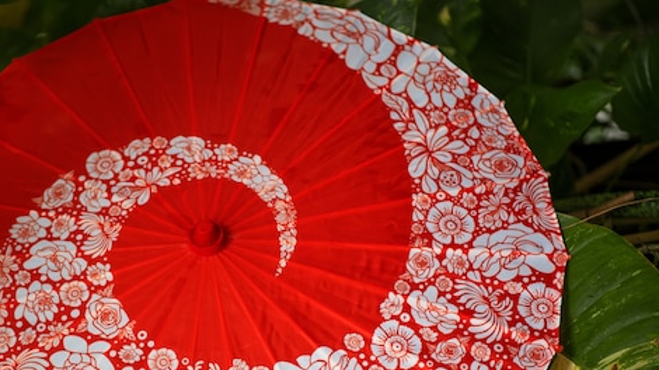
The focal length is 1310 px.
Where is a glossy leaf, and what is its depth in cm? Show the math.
Position in the image: (555, 115)
Opposite edges: (520, 129), (617, 90)
Apparent span = sqrt((617 - 520)**2 + (129 - 90)**2) = 105 px
Real span ~ 13.0 cm
Distance from the camera = focal length * real span / apparent span = 1310 * 13.0 / 105 = 162.2 cm
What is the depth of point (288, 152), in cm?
143.9
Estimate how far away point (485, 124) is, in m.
1.456
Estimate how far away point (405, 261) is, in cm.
140.3
